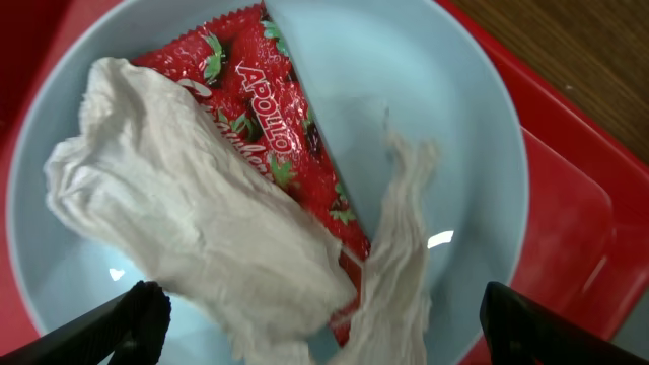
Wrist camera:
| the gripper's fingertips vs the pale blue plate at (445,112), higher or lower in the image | lower |
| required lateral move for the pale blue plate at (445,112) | right |
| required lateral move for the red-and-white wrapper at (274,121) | left |
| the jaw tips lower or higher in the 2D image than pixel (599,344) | higher |
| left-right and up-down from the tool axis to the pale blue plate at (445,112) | 0.05 m to the right, 0.04 m up |
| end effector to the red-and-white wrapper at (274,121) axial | 0.05 m |
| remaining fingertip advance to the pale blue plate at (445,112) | 0.06 m |
